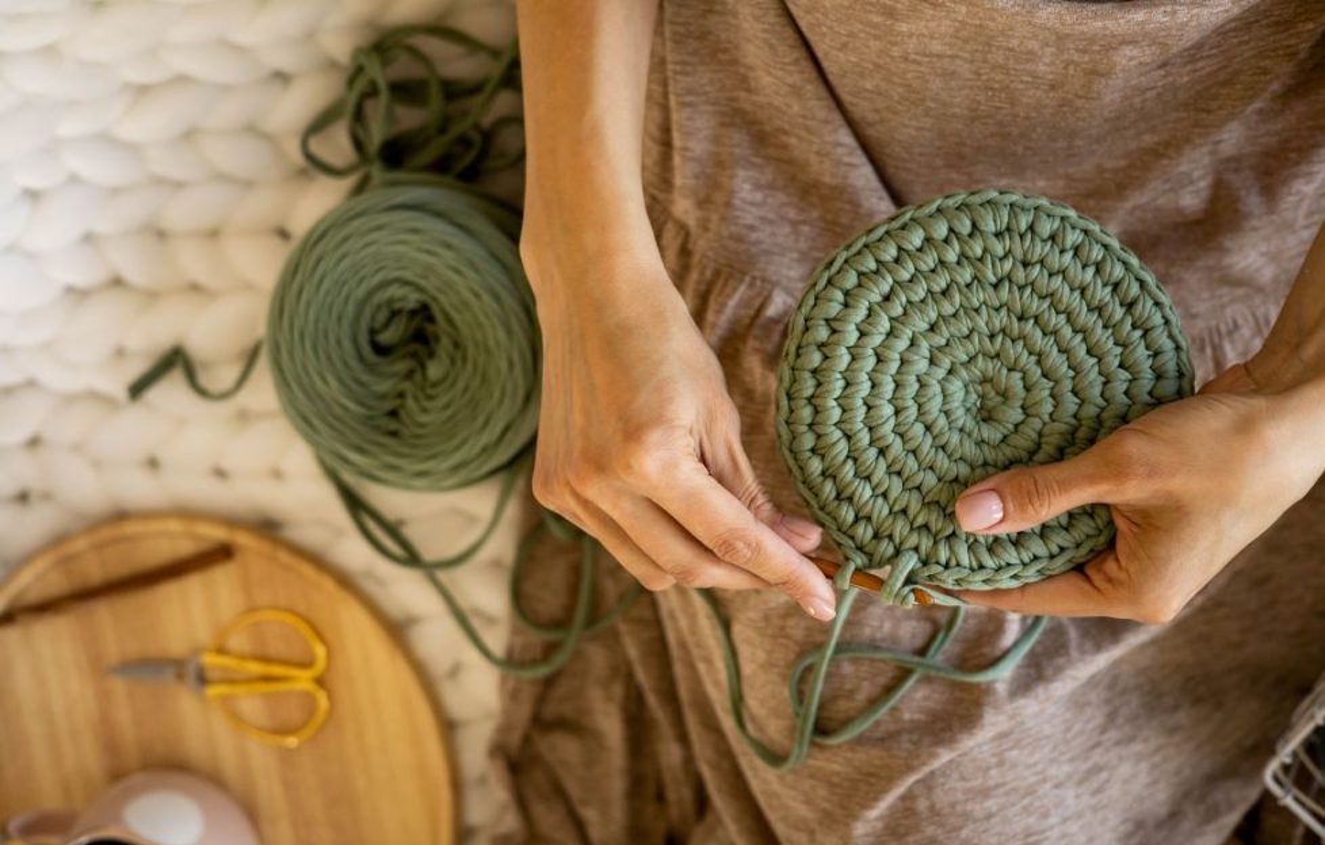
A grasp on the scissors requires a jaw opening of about 6 cm.
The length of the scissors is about 10 cm.
